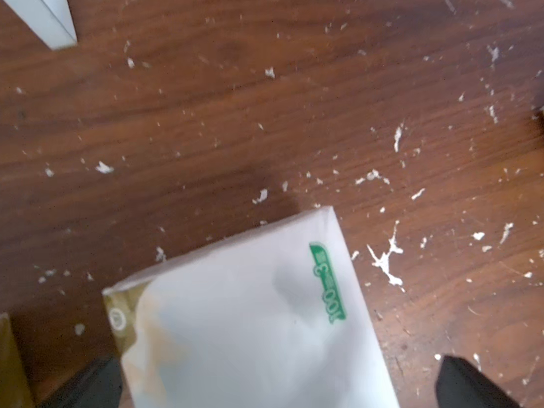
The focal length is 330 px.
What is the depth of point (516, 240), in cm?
20.1
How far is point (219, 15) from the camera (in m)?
0.182
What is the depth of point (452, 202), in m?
0.196
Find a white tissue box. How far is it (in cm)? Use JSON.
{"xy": [253, 361], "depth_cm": 10.4}
